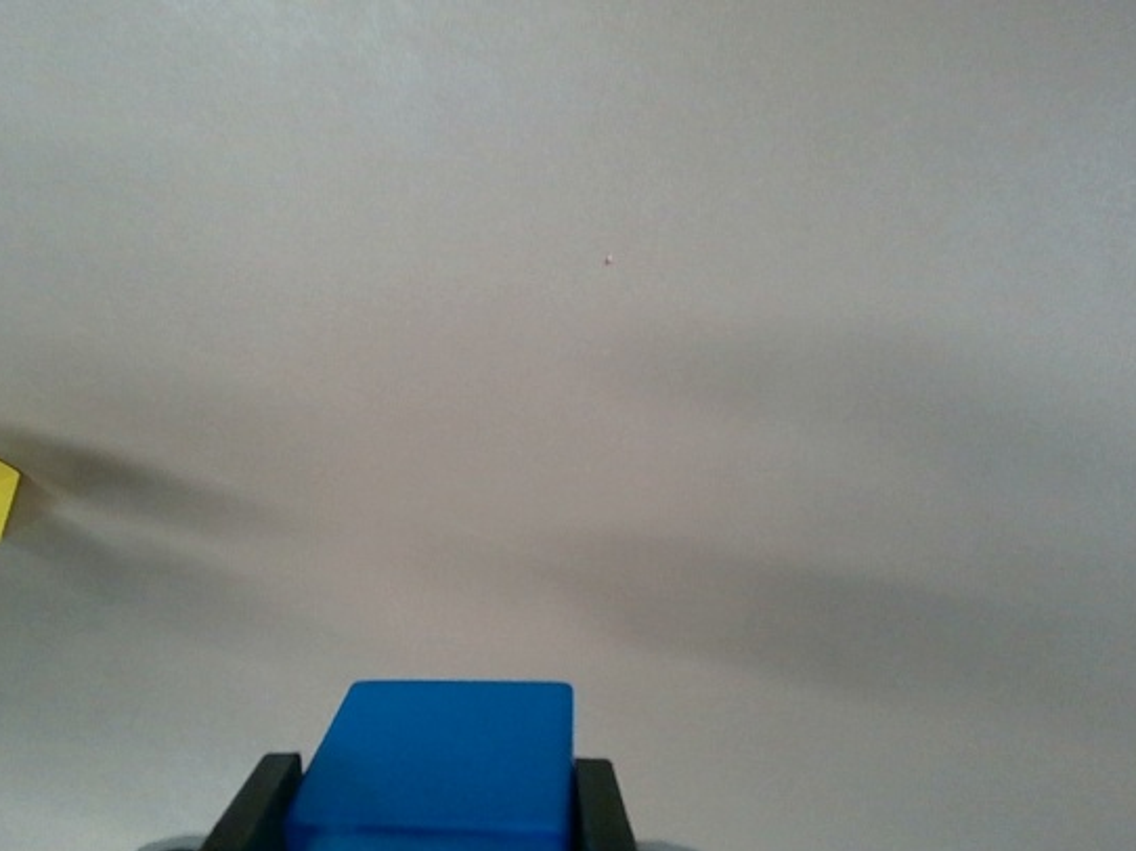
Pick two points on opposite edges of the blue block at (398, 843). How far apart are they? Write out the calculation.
Real size ≈ 4.7 cm
Edge pixels: (288, 843), (571, 843)
Apparent size = 571 − 288 = 283 px
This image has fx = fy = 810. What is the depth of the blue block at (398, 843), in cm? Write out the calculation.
Depth = focal length × real size ÷ apparent size = 810 × 4.7 ÷ 283 = 13.5 cm
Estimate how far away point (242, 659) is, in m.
0.463
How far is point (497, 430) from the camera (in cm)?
38.7
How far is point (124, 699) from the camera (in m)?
0.489
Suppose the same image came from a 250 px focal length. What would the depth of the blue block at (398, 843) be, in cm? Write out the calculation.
Depth = focal length × real size ÷ apparent size = 250 × 4.7 ÷ 283 = 4.2 cm
